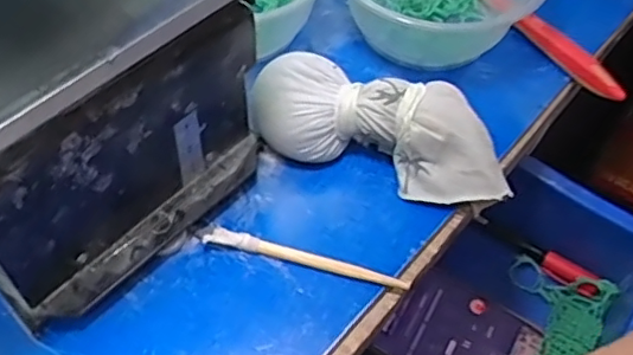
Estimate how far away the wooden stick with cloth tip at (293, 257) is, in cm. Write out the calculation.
Edges: (197, 232), (410, 284)
True size ≈ 11.4 cm
Apparent size = √((410 - 197)² + (284 - 232)²) = 219 px
Focal length ≈ 660 px
Distance from the camera = focal length · true size / apparent size = 660 · 11.4 / 219 = 34.4 cm
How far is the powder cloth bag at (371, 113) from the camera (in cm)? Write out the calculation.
Edges: (249, 111), (501, 166)
True size ≈ 14.6 cm
Apparent size = √((501 - 249)² + (166 - 111)²) = 258 px
Distance from the camera = focal length · true size / apparent size = 660 · 14.6 / 258 = 37.3 cm
